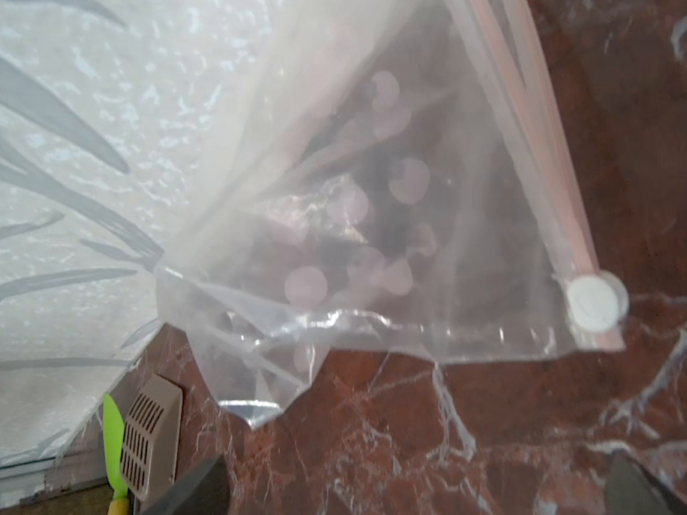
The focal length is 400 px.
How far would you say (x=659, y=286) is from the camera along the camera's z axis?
13.5cm

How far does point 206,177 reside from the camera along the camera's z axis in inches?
14.36

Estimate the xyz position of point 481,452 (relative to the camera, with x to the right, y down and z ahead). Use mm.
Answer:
(66, 85, 184)

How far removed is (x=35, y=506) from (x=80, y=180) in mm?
336

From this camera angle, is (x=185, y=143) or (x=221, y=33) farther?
(x=185, y=143)

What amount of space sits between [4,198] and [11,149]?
0.05m

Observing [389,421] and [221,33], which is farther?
[221,33]

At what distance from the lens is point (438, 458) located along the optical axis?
0.662 ft

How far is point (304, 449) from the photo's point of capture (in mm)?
283

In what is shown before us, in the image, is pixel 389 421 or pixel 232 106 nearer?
pixel 389 421

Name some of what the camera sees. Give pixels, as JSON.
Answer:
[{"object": "empty bag", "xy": [399, 194]}]

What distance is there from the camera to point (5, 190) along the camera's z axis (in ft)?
1.11

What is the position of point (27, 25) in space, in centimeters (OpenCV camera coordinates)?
(-16.7, -11.8, 24.9)

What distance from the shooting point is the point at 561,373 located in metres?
0.16

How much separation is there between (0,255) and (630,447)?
46.9 centimetres

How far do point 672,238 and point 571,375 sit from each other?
0.06 metres

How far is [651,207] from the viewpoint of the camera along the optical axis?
13.9 cm

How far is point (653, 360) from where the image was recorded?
0.440 feet
